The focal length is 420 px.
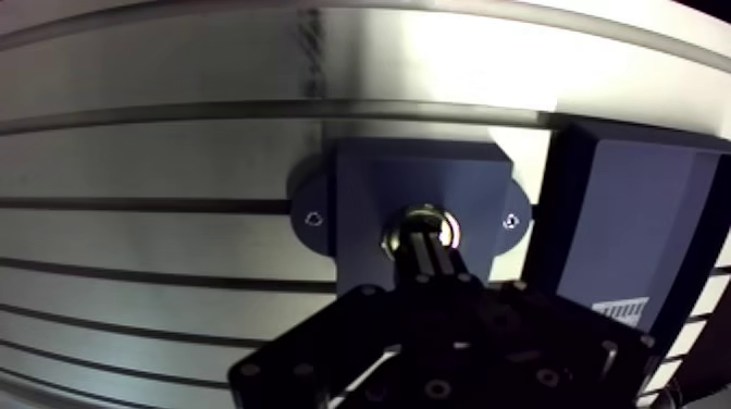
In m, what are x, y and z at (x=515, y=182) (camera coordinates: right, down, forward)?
(0.080, -0.013, 0.190)

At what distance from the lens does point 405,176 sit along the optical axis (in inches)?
6.67

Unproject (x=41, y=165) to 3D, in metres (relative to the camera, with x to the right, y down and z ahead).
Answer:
(-0.178, -0.025, 0.192)

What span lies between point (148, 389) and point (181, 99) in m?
0.240

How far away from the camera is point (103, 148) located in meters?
0.188

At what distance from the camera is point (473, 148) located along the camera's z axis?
0.580 feet

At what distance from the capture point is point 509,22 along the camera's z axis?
0.160m

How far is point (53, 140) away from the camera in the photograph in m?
0.185

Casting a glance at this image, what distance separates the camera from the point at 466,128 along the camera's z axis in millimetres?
184

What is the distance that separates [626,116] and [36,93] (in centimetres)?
31.1

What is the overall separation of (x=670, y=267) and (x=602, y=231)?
79mm

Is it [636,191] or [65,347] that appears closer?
[636,191]

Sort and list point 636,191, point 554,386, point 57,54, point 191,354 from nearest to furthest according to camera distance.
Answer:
point 554,386 < point 57,54 < point 636,191 < point 191,354

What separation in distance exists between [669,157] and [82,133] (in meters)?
0.318

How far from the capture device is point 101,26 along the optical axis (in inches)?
6.30

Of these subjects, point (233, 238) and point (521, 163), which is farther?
point (233, 238)

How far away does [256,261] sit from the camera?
22.1cm
